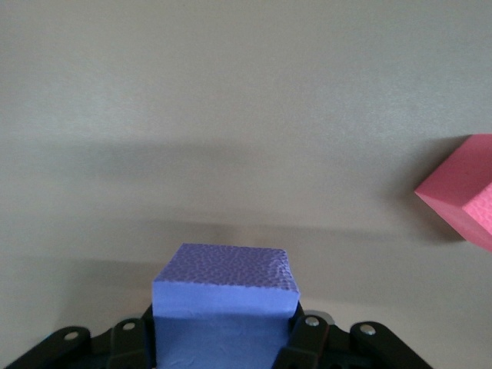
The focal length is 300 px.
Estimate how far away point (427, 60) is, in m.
0.21
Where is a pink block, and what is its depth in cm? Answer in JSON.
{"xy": [457, 190], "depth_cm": 18.3}
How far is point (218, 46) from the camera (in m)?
0.23
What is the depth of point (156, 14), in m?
0.23
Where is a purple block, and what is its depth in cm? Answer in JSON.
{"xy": [224, 300], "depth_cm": 11.5}
